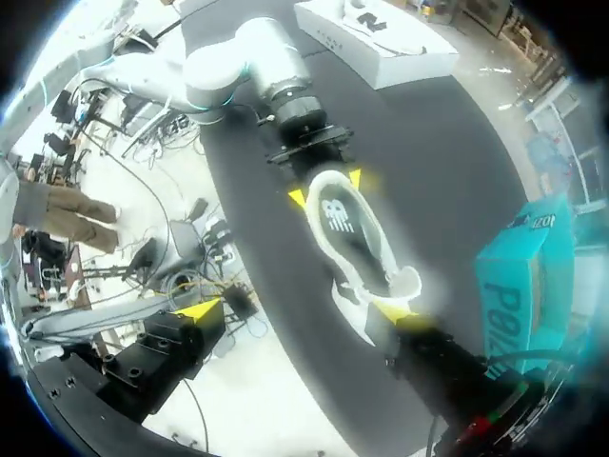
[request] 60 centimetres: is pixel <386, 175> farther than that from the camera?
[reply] no
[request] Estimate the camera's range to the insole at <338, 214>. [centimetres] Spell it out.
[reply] twenty-nine centimetres
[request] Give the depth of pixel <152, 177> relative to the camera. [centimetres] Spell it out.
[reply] one hundred thirty-four centimetres
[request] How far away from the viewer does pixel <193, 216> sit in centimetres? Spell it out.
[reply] one hundred sixteen centimetres
